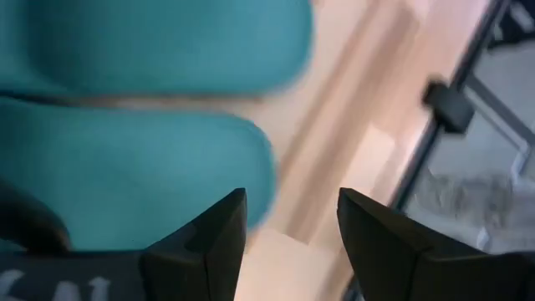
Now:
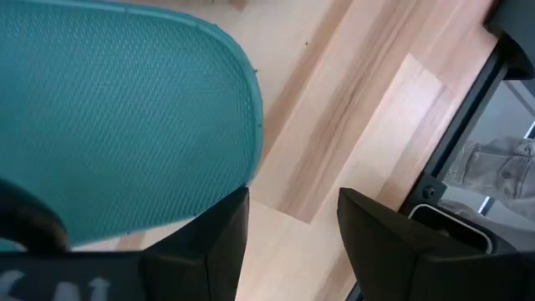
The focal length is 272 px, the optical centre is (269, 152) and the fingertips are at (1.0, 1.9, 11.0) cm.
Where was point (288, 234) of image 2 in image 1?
[292, 252]
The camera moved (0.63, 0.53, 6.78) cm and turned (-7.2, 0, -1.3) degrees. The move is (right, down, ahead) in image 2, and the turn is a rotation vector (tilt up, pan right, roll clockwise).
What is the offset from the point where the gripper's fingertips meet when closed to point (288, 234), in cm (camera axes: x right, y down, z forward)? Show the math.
Same point in image 1: (292, 252)
Lens distortion: small
Corrected for the turn = (292, 252) rotated by (7.2, 0, 1.3) degrees = (289, 215)
Disparity in y = 215 - 234 = -19 px
Pixels from centre = 215 - 152 = 63 px
Depth = (focal length × move down - pixels from centre × move ahead) / disparity = (272 × 0.53 - 63 × 6.78) / (-19) = (144.16 - 427.14) / (-19) = -282.98 / (-19) = 14.9 cm
Right of the camera = (x - centre x) × depth / focal length = (288 - 269) × 14.9 / 272 = 1.0 cm
Down from the camera = (y - centre y) × depth / focal length = (234 - 152) × 14.9 / 272 = 4.5 cm
From the fingertips = (right, down, depth) - fingertips = (1.0, 4.5, 14.9) - (1.0, 1.9, 11.0) = (0.0, 2.6, 3.9) cm
Between the fingers? no
